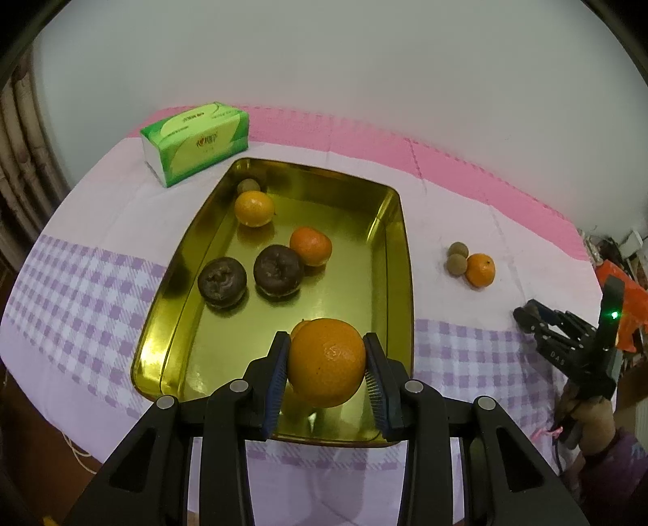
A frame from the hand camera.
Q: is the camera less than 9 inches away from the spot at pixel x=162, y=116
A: No.
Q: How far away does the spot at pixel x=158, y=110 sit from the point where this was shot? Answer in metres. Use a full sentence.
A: Along the camera's viewing axis, the spot at pixel x=158, y=110 is 0.398 metres out.
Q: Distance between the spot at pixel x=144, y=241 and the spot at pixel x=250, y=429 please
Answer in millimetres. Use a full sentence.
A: The spot at pixel x=144, y=241 and the spot at pixel x=250, y=429 sit about 235 millimetres from each other.
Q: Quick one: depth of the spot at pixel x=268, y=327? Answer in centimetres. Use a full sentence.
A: The spot at pixel x=268, y=327 lies at roughly 19.2 centimetres from the camera.
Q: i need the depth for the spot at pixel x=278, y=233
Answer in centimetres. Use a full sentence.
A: The range from the camera to the spot at pixel x=278, y=233 is 24.3 centimetres.
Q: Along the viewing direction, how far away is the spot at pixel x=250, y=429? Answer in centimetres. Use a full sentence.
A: Looking through the camera, the spot at pixel x=250, y=429 is about 6.2 centimetres away.
